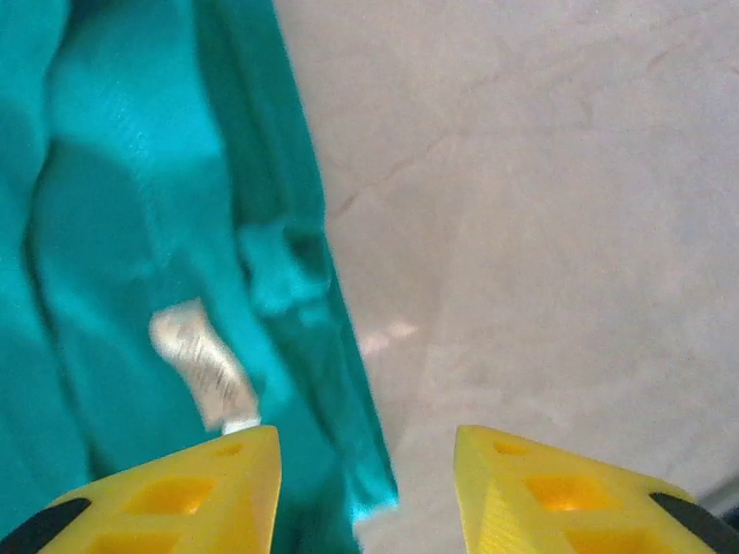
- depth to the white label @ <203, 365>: 13.2 centimetres.
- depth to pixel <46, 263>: 11.5 centimetres.
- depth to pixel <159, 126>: 11.1 centimetres.
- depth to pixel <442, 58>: 15.7 centimetres.
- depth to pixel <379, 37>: 15.0 centimetres.
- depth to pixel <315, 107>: 15.1 centimetres.
